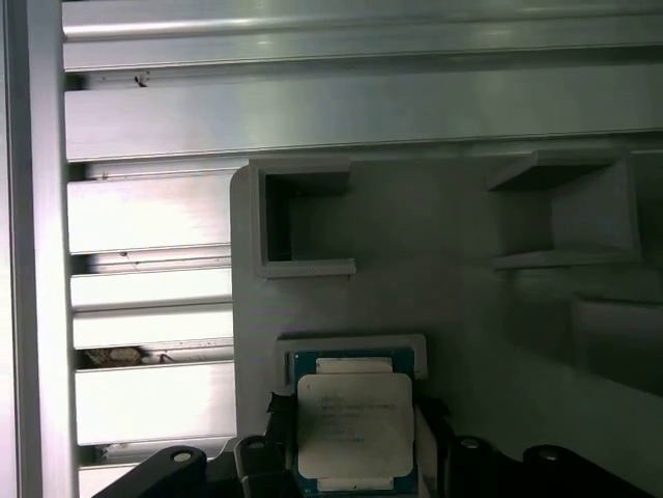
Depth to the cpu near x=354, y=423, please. The distance between the lens and the cpu near x=354, y=423 is 0.150 m.
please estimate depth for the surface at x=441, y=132 Looking through the camera, the surface at x=441, y=132 is about 0.179 m away.
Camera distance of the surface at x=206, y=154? From where the picture was taken, the surface at x=206, y=154 is about 0.176 m away.
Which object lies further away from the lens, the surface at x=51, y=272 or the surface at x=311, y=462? Of the surface at x=51, y=272 and the surface at x=311, y=462, the one farther from the camera is the surface at x=51, y=272.
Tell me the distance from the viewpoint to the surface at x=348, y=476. Looking through the camera, the surface at x=348, y=476 is about 0.150 m away.
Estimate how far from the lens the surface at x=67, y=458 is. The depth of the surface at x=67, y=458 is 0.169 m.
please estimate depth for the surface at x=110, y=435 The z-distance from the camera to the surface at x=110, y=435 is 0.170 m.
